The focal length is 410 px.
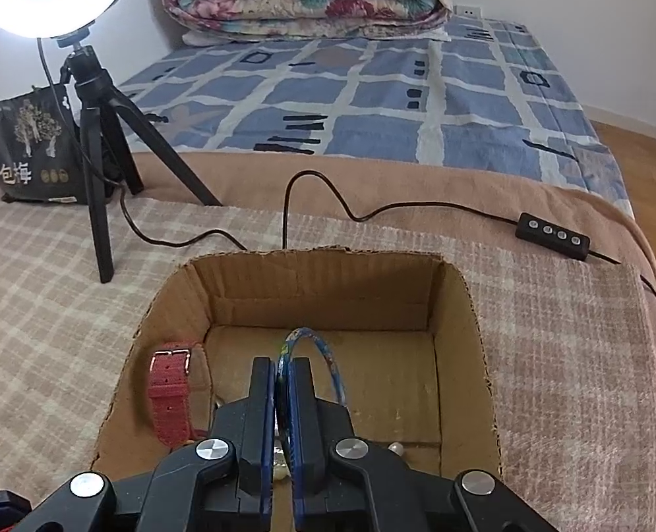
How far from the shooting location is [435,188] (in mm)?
375

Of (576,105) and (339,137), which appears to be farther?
(576,105)

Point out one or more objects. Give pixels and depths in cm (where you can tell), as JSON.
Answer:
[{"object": "pink watch strap", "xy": [172, 394], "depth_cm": 17.5}, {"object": "thin blue bangle", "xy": [329, 360]}, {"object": "black bag", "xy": [31, 153], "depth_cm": 37.8}, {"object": "open cardboard box", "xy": [474, 326], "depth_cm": 18.8}, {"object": "black tripod", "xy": [98, 171], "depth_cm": 29.4}]

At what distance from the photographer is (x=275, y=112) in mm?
572

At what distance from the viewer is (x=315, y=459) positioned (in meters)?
0.076

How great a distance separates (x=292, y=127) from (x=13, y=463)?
0.498 meters

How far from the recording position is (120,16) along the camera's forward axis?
0.772 metres

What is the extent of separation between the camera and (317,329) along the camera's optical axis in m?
0.266

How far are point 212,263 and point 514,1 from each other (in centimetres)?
136.7

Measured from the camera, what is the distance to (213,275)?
0.818 ft

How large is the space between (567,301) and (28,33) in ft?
1.549

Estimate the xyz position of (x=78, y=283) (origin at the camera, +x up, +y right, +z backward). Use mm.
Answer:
(-16, -226, -319)

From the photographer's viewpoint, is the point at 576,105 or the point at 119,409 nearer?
the point at 119,409

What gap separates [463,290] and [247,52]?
842 millimetres

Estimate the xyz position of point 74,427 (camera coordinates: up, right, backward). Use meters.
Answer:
(-0.111, -0.168, -0.219)

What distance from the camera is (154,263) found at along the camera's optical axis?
0.327 meters

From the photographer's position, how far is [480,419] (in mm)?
164

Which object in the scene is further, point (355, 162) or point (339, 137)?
point (339, 137)
